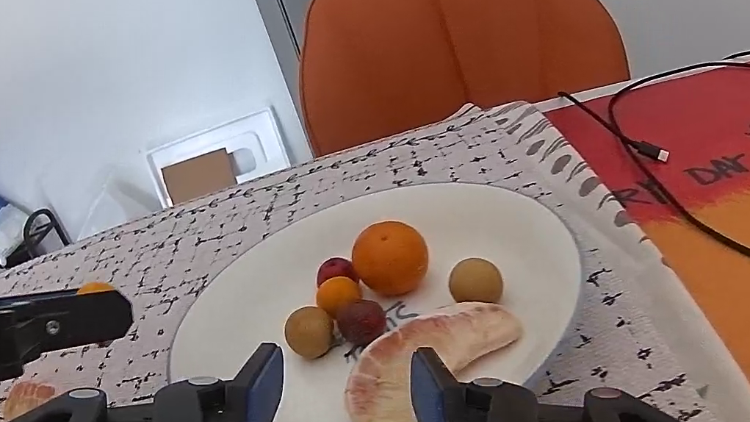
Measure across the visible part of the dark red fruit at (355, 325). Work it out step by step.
Physical span ~ 2.4 cm
Edges: (341, 335), (382, 308)
Span in pixels = sqrt((382 - 341)**2 + (335 - 308)**2) = 49 px
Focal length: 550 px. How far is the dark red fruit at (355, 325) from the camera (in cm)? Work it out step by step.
Distance from the camera = focal length * physical span / span in pixels = 550 * 2.4 / 49 = 26.9 cm
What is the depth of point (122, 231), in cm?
55.4
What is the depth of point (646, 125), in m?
0.389
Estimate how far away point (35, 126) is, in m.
1.703
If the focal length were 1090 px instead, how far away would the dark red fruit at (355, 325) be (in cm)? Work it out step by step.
Distance from the camera = focal length * physical span / span in pixels = 1090 * 2.4 / 49 = 53.4 cm
